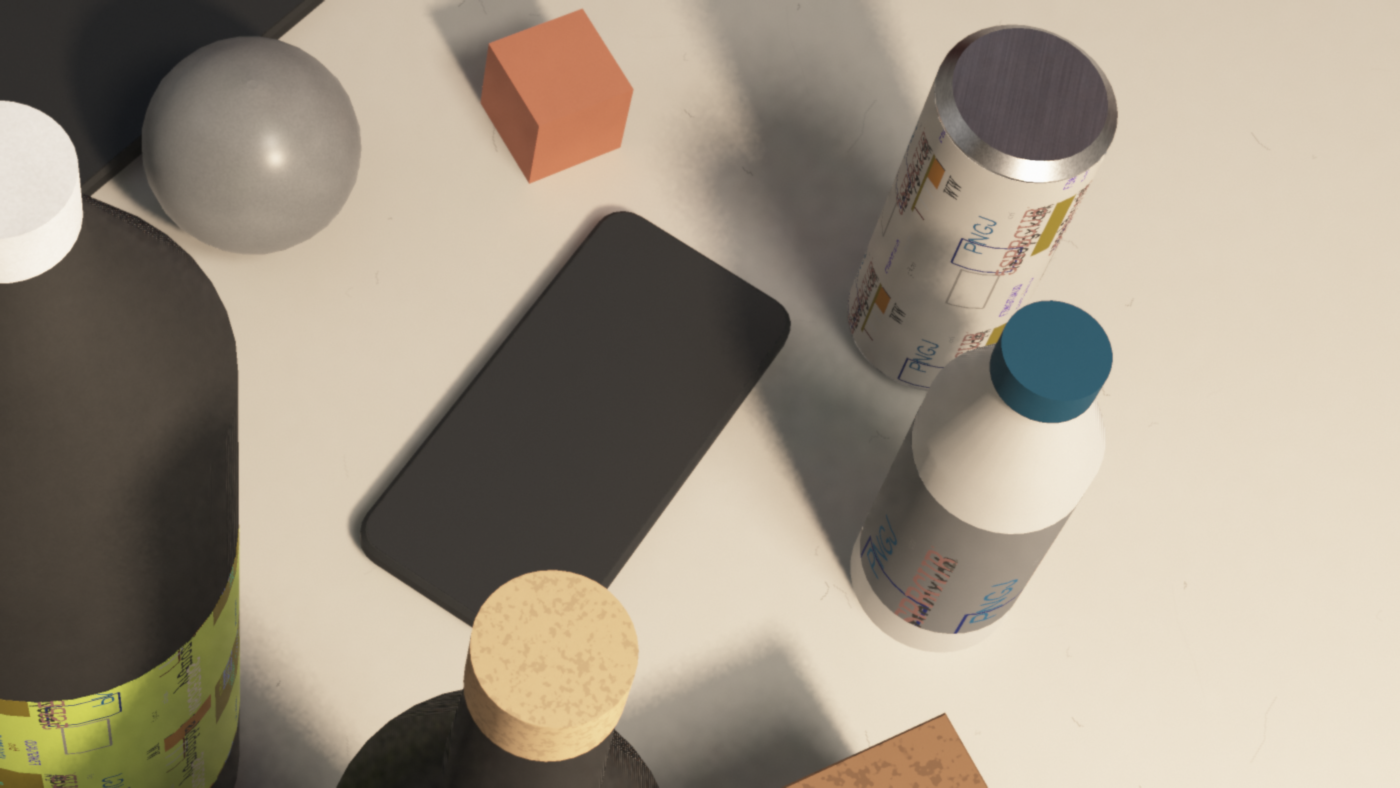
The block at <555, 95>: more than 48 cm from the lens or not? Answer: yes
Estimate depth: the can at <980, 198>. (in cm) Answer: 75.9
Between the bottle at <985, 480> and the surface at <197, 476>, which is further from where the shot was taken? Answer: bottle at <985, 480>
Depth estimate for the surface at <1254, 65>, please. (in cm) Answer: 94.3
The ball at <251, 145> is how far from the camera, in cm? Answer: 79.5
Depth estimate for the surface at <762, 460>, please. (in cm) Answer: 84.1
